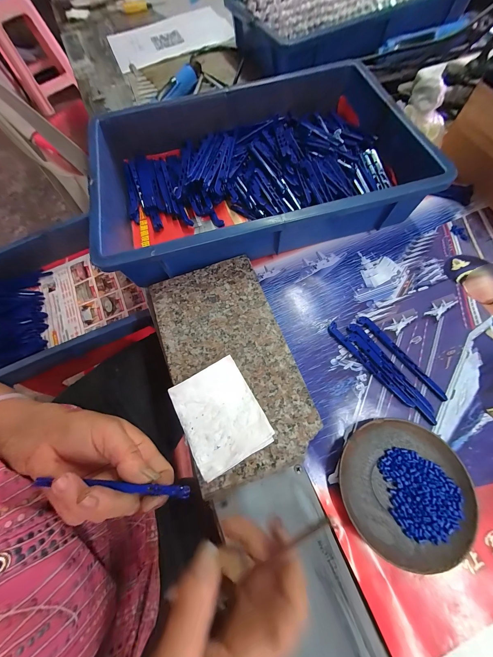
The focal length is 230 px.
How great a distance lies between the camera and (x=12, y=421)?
0.718 ft

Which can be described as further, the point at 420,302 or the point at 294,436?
the point at 420,302

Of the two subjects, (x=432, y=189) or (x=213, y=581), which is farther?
(x=432, y=189)

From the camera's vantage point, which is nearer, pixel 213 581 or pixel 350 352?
pixel 213 581

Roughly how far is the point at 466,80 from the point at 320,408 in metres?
0.596

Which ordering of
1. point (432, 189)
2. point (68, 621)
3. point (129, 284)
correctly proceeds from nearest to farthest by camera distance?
point (68, 621) → point (432, 189) → point (129, 284)

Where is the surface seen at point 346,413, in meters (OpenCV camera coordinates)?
(0.109, 0.093, 0.254)

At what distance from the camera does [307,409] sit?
0.235 meters

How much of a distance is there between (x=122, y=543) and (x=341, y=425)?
0.295 m

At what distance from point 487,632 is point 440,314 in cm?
28.6

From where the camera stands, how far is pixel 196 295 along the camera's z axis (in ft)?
0.952

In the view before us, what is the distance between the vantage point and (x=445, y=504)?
0.211 meters

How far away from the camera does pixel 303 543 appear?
0.205 metres

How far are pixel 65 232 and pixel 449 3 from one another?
926mm

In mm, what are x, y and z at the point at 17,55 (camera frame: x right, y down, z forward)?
(-1555, -1855, 1581)

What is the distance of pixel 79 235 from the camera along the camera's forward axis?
1.910ft

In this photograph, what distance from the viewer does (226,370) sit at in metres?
0.246

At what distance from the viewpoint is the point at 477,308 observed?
0.290 meters

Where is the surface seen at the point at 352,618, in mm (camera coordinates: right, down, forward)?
(87, 237, 191)

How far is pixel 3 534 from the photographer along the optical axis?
0.593 ft

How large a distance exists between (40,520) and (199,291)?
0.258m

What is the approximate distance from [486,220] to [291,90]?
0.360 meters

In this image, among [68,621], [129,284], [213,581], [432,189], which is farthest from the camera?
[129,284]
